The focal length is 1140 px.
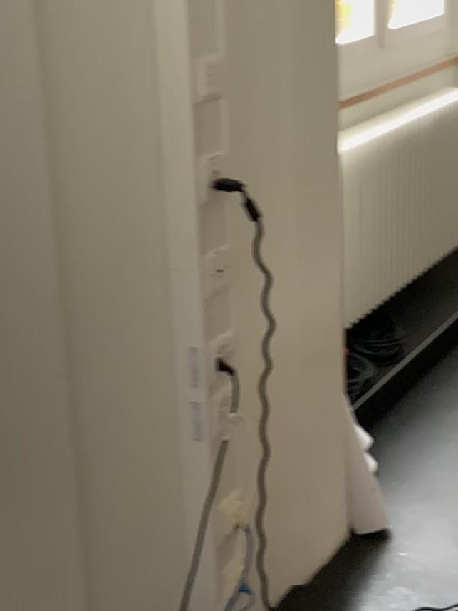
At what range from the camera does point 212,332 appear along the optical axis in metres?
2.29

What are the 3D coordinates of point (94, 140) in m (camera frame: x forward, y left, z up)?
(1.90, 0.22, 0.27)

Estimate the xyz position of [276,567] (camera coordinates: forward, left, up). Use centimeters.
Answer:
(272, -11, -61)

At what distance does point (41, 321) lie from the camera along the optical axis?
72.4 inches

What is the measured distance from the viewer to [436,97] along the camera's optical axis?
13.5 ft

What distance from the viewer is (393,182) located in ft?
12.6

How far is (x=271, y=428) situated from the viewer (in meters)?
2.61

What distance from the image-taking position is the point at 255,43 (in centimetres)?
225

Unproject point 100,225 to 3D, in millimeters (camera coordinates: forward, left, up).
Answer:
(1943, 216, 135)

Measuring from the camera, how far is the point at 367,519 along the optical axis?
2.97m

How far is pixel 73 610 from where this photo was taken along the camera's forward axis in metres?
2.06

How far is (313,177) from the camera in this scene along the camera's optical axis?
2522mm
